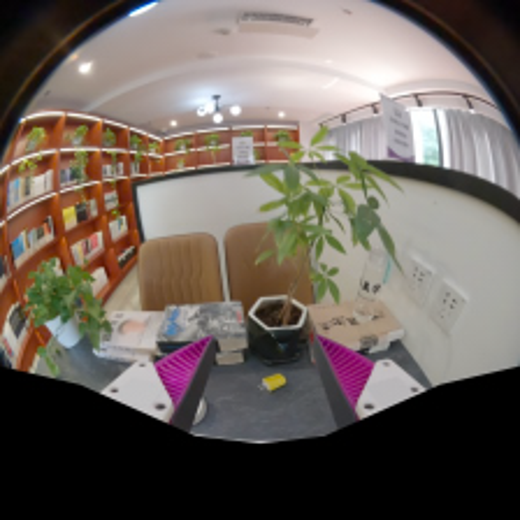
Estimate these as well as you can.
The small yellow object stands 2.1 centimeters high.
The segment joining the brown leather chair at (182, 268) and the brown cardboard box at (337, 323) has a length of 71.1 centimeters.
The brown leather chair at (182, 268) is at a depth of 89.1 centimeters.
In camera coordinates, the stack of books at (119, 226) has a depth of 245.9 centimeters.
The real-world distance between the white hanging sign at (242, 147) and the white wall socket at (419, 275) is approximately 133.9 centimeters.
